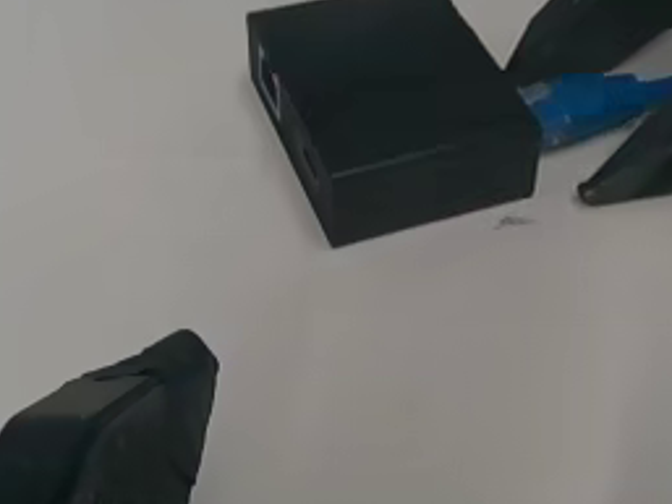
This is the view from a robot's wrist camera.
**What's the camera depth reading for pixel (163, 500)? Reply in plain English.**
The camera is 8.9 cm from pixel (163, 500).

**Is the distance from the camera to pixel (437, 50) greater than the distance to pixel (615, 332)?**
yes

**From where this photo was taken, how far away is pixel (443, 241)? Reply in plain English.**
I'd estimate 19.7 cm.

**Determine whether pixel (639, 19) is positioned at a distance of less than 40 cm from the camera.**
yes

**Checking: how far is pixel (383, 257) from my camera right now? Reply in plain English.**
19.5 cm from the camera.

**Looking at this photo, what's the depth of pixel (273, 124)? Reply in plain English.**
21.8 cm or so.

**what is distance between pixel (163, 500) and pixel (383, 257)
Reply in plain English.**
Around 11.1 cm.

